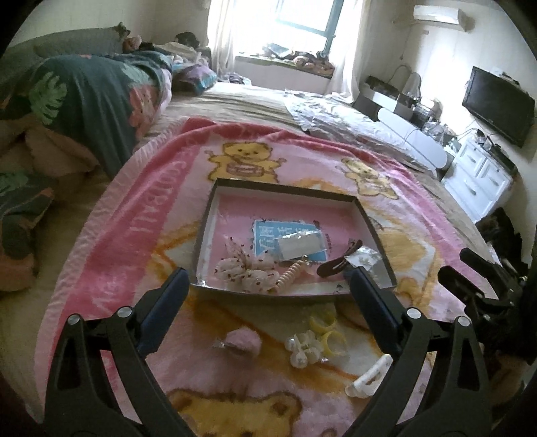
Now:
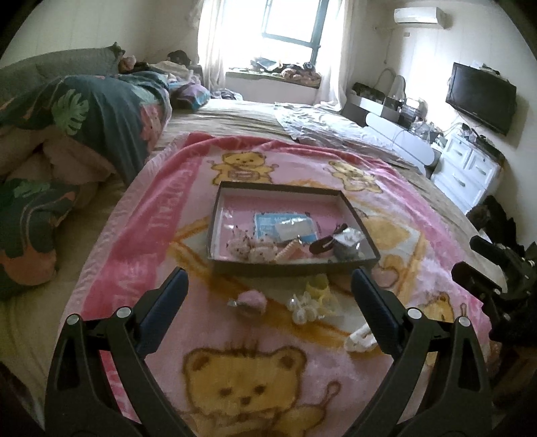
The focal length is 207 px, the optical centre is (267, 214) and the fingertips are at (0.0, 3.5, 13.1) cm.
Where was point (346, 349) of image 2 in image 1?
[347, 394]
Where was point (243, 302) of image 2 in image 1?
[233, 343]
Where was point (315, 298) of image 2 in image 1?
[319, 335]
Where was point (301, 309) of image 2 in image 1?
[302, 352]
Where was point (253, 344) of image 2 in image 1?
[242, 389]
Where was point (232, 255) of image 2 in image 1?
[222, 281]
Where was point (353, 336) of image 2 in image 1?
[357, 383]
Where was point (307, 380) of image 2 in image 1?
[301, 427]
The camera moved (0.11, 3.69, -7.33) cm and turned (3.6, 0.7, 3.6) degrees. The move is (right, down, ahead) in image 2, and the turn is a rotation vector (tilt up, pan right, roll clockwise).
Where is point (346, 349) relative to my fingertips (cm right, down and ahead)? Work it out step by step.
In image 1: (347, 394)
Lens distortion: too large to triangulate
Depth ≈ 22.7 cm
Right of the camera ≈ 10.8 cm
Down from the camera ≈ 18.6 cm
Offset = (right, down, depth) - fingertips = (10.8, 18.6, 22.7) - (0.0, 3.5, 13.1) = (10.8, 15.1, 9.6) cm
Would closing now pinch that exact spot? no
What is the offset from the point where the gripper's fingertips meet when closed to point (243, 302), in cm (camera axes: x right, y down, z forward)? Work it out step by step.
In image 1: (233, 343)
Lens distortion: too large to triangulate
Depth ≈ 24.9 cm
Right of the camera ≈ -3.1 cm
Down from the camera ≈ 11.3 cm
Offset = (right, down, depth) - fingertips = (-3.1, 11.3, 24.9) - (0.0, 3.5, 13.1) = (-3.1, 7.8, 11.8) cm
Would closing now pinch that exact spot? no
